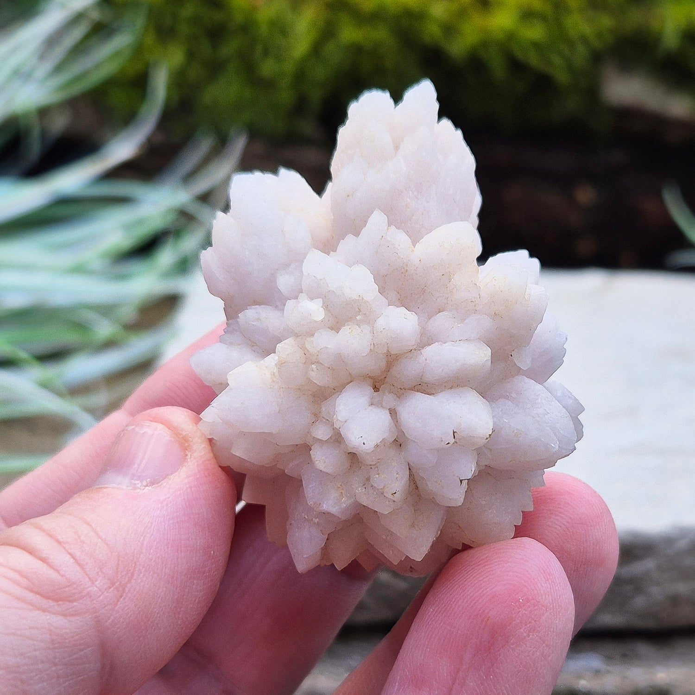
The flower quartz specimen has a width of 4.4 cm.
